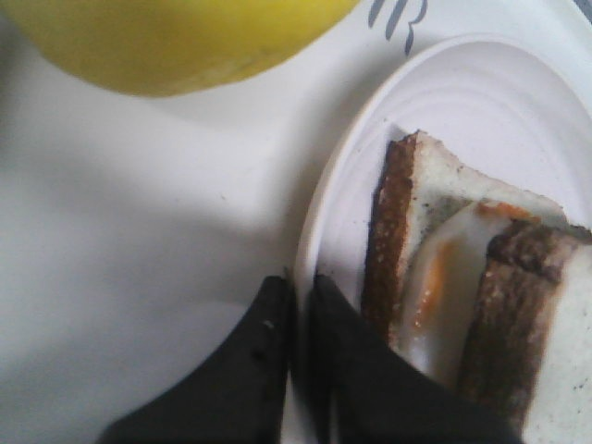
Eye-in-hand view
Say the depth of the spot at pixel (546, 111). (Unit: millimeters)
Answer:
205
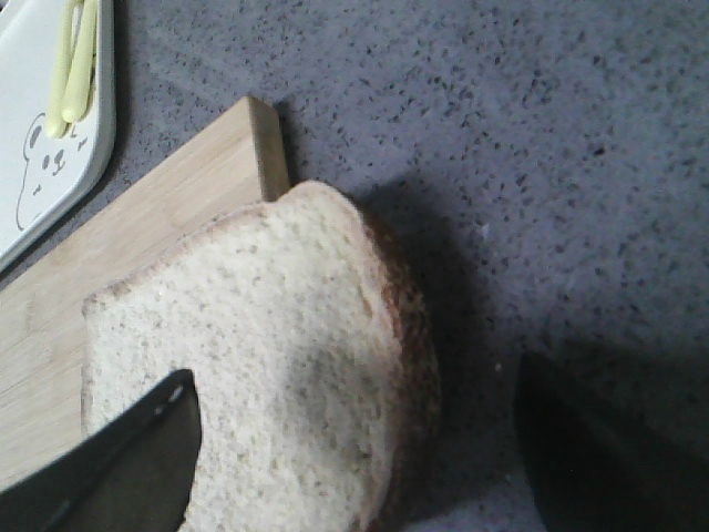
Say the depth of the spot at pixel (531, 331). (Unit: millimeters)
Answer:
140
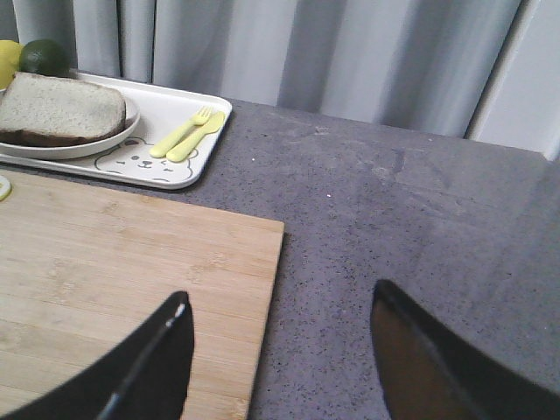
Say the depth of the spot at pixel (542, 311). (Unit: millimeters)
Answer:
413
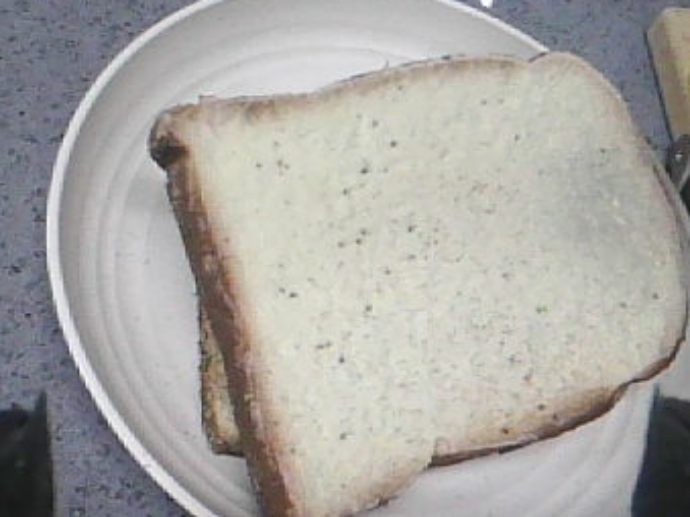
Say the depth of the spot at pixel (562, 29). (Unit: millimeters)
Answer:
385
